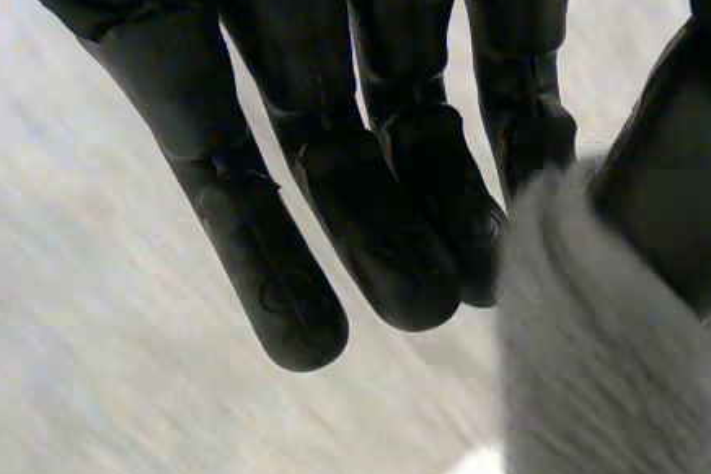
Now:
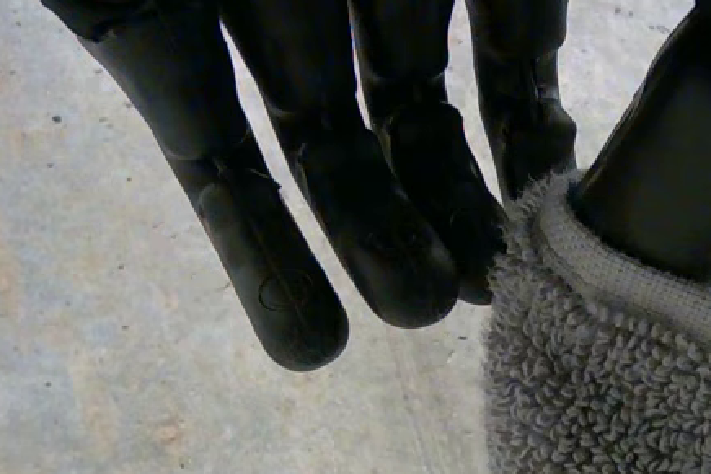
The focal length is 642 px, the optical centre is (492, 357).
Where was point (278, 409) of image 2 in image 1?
[90, 214]
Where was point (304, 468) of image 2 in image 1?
[151, 270]
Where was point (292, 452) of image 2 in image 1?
[130, 256]
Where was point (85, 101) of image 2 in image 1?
out of view
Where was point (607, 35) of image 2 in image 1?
out of view
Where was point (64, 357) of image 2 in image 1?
out of view
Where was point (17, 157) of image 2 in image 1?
out of view
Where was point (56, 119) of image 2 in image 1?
out of view
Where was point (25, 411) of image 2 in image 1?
out of view
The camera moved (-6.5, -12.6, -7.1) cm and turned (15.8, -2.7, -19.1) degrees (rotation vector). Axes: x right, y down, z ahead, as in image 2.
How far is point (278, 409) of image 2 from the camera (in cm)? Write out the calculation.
Match in image 1: (90, 214)
Lens distortion: small
With the camera's turn undone = (90, 214) rotated by (-15.8, 2.7, 19.1) degrees = (183, 282)
Parallax in y = 282 - 409 = -127 px
Pixels from centre = 282 - 357 = -75 px
Depth = (focal length · move down - pixels from centre · move ahead) / parallax = (642 · (-12.6) - (-75) · (-7.1)) / (-127) = (-8089.2 - 532.5) / (-127) = -8621.7 / (-127) = 67.9 cm
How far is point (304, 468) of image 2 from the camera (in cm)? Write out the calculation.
Match in image 1: (151, 270)
Lens distortion: small
With the camera's turn undone = (151, 270) rotated by (-15.8, 2.7, 19.1) degrees = (212, 347)
Parallax in y = 347 - 468 = -121 px
Pixels from centre = 347 - 357 = -10 px
Depth = (focal length · move down - pixels from centre · move ahead) / parallax = (642 · (-12.6) - (-10) · (-7.1)) / (-121) = (-8089.2 - 71) / (-121) = -8160.2 / (-121) = 67.4 cm
